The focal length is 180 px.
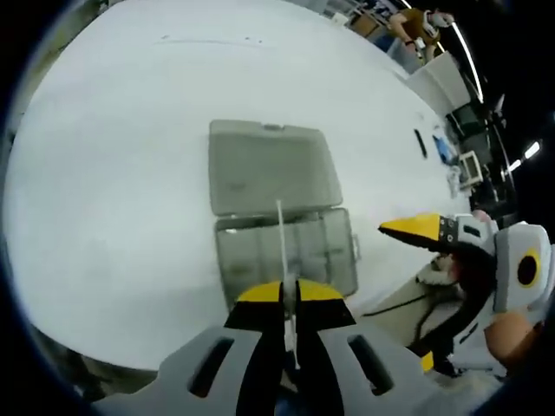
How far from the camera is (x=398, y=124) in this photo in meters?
0.469

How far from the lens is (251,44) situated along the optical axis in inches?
11.62

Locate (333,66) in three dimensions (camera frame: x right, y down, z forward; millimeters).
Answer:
(132, -374, 397)

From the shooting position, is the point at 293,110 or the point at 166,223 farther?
the point at 293,110

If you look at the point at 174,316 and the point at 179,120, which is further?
the point at 179,120

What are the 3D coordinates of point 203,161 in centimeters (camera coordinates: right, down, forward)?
(-10.3, -5.0, 21.1)

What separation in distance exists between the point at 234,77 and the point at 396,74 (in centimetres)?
97.2

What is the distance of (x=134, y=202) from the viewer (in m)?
0.165

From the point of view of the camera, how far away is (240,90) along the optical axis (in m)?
0.256

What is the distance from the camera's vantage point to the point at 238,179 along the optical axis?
8.03 inches

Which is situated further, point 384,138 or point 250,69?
point 384,138

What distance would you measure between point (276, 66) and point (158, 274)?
408 mm

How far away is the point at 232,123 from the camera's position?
8.16 inches

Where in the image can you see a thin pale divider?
[281,247]

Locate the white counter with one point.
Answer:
(113, 173)

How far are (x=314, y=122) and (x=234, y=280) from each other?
0.915 ft

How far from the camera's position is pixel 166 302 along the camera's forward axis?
0.511 feet

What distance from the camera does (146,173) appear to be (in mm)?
177

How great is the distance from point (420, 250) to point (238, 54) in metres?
0.629
